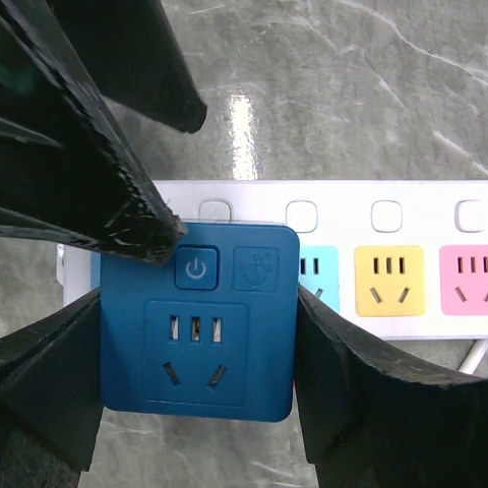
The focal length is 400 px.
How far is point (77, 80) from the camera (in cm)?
6.9
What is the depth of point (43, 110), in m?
0.07
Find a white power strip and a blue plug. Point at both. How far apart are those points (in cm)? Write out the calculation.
White power strip: pixel (345, 216), depth ≈ 19.3 cm
Blue plug: pixel (198, 329), depth ≈ 11.8 cm
Difference across the image ≈ 7.8 cm
Depth difference = 19.3 - 11.8 = 7.5 cm
Total distance = sqrt(difference across the image^2 + depth difference^2) = sqrt(7.8^2 + 7.5^2) = 10.8 cm
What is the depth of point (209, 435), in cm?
21.7
